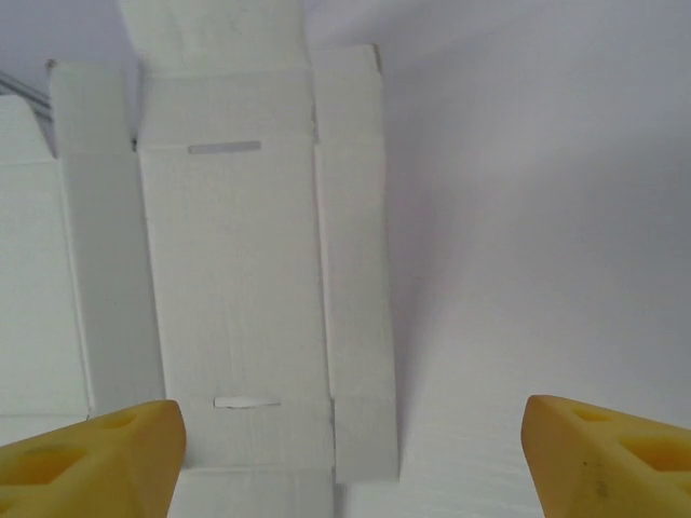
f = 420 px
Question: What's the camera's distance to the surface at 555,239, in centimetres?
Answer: 22.4 cm

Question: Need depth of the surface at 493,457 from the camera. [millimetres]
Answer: 207 mm

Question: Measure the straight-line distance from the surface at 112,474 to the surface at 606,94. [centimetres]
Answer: 27.7 cm

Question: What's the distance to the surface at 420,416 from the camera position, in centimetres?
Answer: 23.9 cm

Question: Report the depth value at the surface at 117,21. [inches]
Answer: 22.7 in

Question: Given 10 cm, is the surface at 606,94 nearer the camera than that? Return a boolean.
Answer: false

